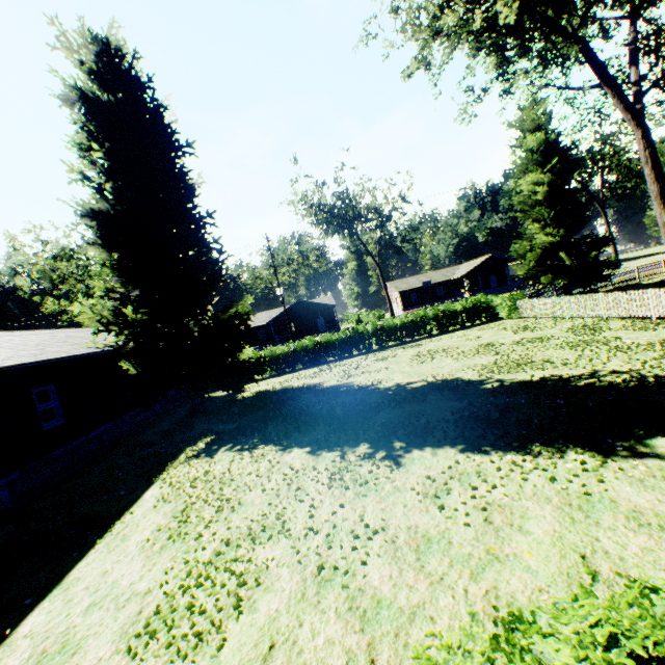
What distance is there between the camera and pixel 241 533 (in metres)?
6.39

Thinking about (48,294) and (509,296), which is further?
(48,294)

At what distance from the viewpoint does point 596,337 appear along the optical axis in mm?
14211

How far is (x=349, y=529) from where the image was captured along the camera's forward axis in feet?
19.0

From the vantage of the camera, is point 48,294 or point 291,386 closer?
point 291,386

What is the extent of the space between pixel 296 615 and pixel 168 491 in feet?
20.2

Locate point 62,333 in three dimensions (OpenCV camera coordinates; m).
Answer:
(-15.74, 0.03, 19.41)

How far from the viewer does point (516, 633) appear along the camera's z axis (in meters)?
3.50

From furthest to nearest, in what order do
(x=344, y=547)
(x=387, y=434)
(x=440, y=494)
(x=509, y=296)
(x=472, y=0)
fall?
(x=509, y=296) → (x=472, y=0) → (x=387, y=434) → (x=440, y=494) → (x=344, y=547)

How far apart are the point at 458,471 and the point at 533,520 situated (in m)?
1.82

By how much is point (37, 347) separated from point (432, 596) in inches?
657

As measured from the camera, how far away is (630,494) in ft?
16.5

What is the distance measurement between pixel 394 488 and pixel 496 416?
393 centimetres

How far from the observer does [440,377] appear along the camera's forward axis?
13.9m

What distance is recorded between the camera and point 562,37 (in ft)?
48.2

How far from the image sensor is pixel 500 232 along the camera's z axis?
65438mm

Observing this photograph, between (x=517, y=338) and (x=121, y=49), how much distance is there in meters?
24.7

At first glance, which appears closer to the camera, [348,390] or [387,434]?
[387,434]

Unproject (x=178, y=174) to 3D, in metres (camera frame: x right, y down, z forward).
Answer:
(-8.03, -8.25, 17.31)

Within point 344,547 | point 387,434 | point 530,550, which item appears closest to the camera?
point 530,550

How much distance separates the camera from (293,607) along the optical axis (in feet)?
14.7

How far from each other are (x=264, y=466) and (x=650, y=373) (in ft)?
36.1

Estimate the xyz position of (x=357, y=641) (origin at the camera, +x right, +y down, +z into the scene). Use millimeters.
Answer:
(292, 3546, 3814)
